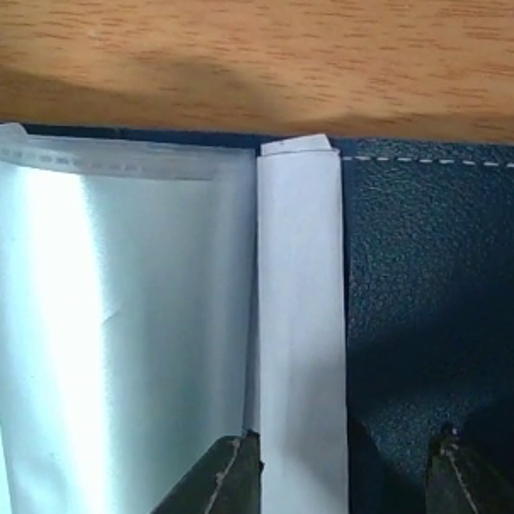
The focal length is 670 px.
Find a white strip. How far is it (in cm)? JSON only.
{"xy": [300, 203], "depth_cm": 9.8}
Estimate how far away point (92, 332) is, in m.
0.090
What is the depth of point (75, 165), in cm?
8.6
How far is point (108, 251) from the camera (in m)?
0.089
